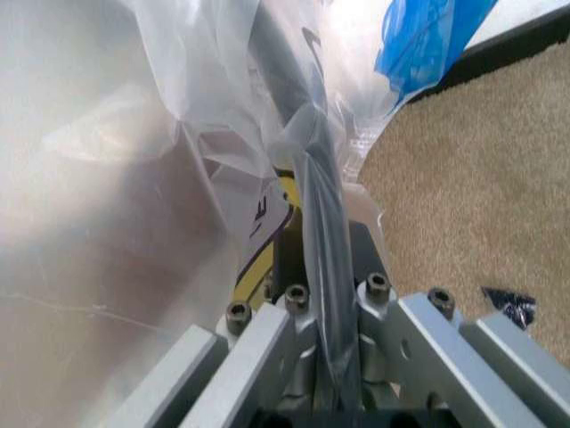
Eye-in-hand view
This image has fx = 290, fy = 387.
<question>Is the camera more than 180mm away from point <537, 184>?
A: No B: Yes</question>
<answer>B</answer>
<question>depth of point <492, 253>
A: 798mm B: 390mm C: 190mm</question>
<answer>B</answer>
<question>please estimate depth for point <504, 344>
A: 99mm B: 29mm C: 66mm D: 44mm</question>
<answer>C</answer>
<question>From point <533, 253>, how far is point <543, 114>?
A: 117mm B: 81mm C: 57mm D: 167mm</question>
<answer>D</answer>
<question>How far from the camera would you say point <533, 253> is?
A: 652mm B: 374mm</question>
<answer>B</answer>
<question>Point <443, 153> is how far from the camera?
A: 809mm B: 455mm</question>
<answer>B</answer>
